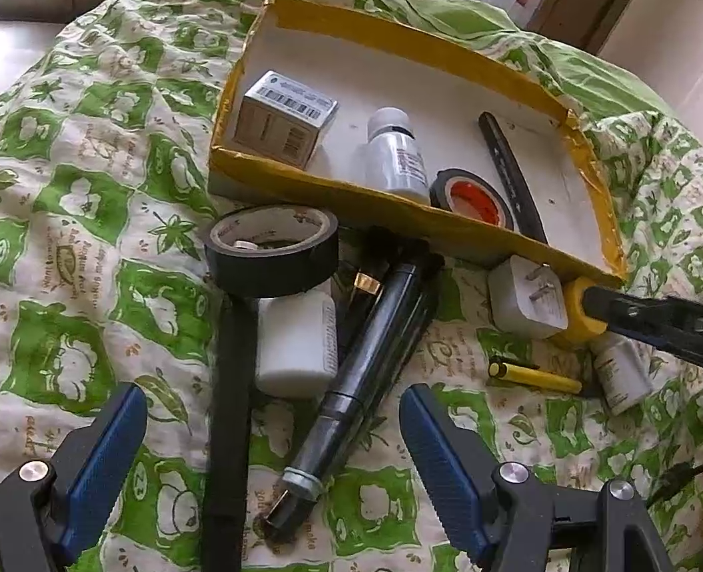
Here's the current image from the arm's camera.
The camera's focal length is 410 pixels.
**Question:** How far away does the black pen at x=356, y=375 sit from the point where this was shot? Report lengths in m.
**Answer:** It's roughly 0.149 meters from the lens.

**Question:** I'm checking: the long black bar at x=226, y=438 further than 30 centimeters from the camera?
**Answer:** no

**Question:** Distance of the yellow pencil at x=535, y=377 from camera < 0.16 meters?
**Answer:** no

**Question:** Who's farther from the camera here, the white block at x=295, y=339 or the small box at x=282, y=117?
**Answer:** It's the small box.

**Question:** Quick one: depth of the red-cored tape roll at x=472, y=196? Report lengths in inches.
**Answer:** About 10.4 inches from the camera.

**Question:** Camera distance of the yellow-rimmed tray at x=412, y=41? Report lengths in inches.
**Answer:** Estimated at 11.7 inches.

